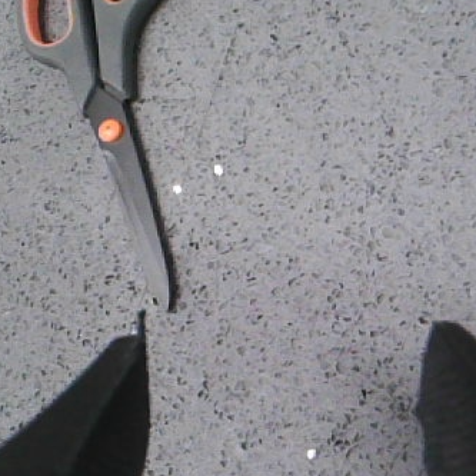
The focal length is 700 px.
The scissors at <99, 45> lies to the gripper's left.
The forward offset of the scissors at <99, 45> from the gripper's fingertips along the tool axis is 21.0 cm.
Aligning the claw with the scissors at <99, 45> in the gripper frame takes 7.9 cm to the left and 2.3 cm up.
